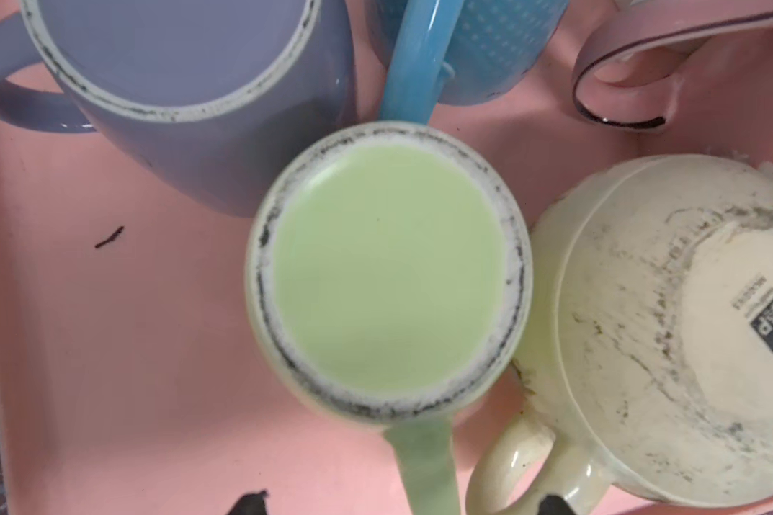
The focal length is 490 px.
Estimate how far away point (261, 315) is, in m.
0.096
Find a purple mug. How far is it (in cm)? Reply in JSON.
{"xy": [183, 19], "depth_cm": 12.0}
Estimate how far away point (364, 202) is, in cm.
10.1
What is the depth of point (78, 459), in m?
0.186
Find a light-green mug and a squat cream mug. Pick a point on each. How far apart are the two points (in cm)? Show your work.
Light-green mug: at (390, 247), depth ≈ 10.1 cm
Squat cream mug: at (696, 358), depth ≈ 11.6 cm
Gap in the image plane ≈ 7.7 cm
Depth gap = 11.6 − 10.1 = 1.5 cm
Distance = √(gap in the image plane² + depth gap²) = √(7.7² + 1.5²) = 7.8 cm
